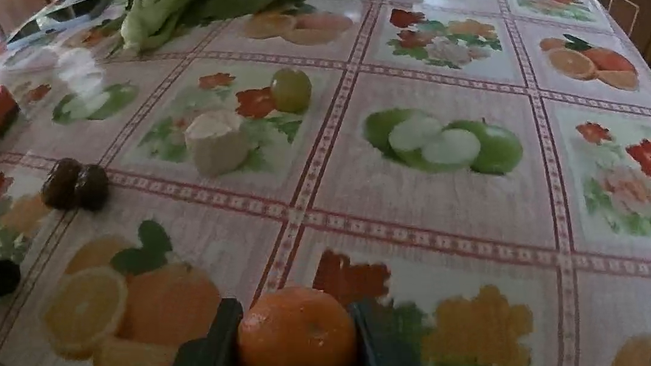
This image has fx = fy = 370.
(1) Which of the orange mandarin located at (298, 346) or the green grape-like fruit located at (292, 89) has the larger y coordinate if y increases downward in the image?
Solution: The orange mandarin
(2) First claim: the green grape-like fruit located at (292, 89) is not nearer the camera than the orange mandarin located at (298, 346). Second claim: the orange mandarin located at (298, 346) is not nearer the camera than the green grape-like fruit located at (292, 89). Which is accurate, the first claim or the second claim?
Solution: The first claim
